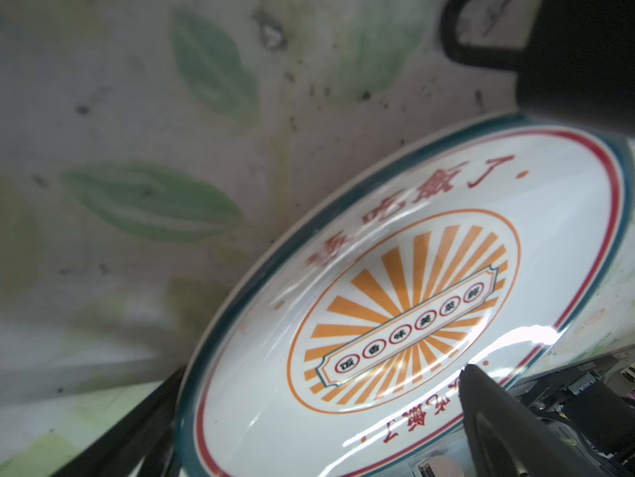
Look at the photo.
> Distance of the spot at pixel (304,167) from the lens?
3.0in
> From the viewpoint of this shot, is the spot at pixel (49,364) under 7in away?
yes
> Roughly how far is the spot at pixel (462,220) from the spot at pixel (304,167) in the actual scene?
2.5in
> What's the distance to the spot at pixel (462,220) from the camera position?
3.8in
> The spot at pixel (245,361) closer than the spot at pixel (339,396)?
yes
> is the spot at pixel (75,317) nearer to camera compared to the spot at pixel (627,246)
yes
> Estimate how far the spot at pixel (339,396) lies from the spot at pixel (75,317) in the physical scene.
4.3in
